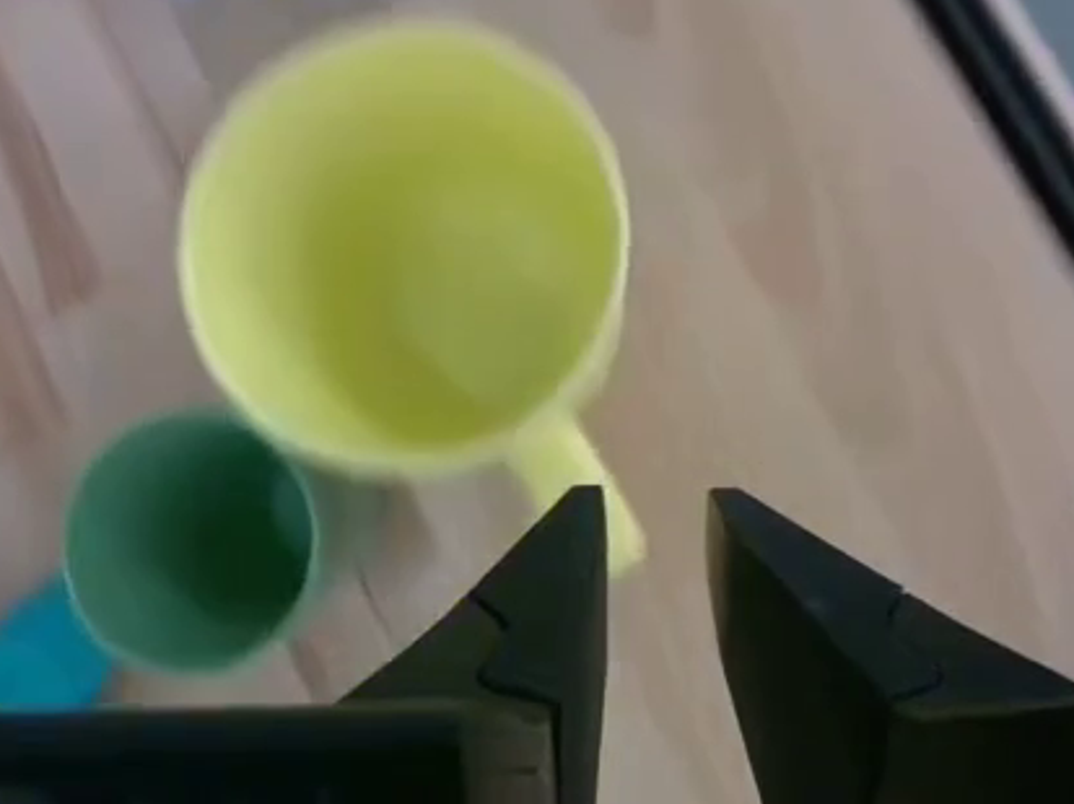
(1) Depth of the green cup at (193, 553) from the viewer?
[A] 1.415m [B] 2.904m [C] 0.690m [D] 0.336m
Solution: D
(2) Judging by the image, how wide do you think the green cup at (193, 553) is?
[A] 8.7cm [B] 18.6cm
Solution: A
